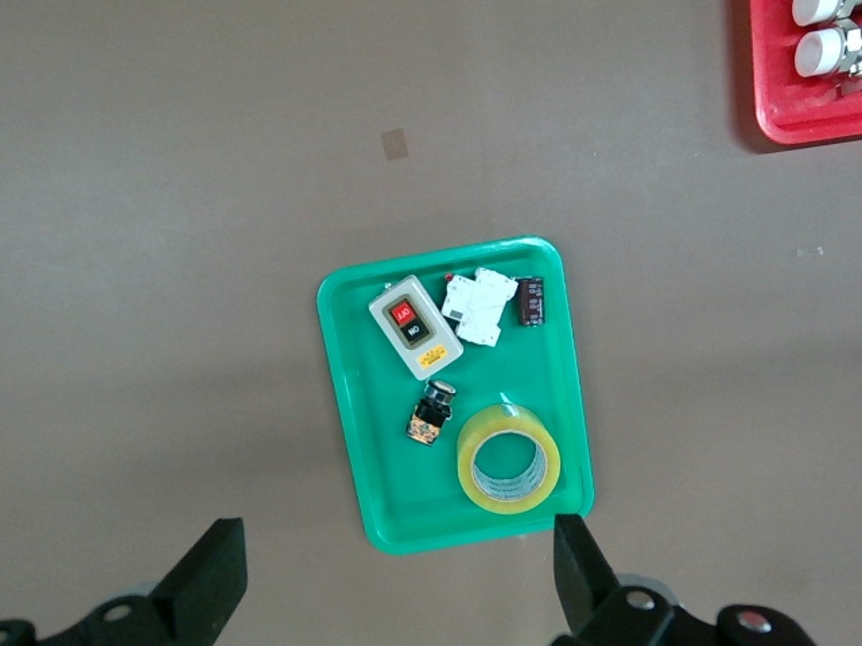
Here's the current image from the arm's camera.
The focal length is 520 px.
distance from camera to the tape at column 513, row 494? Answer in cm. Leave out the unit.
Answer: 57.7
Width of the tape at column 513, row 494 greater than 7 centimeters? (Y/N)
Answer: Y.
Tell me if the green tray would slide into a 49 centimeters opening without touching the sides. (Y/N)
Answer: Y.
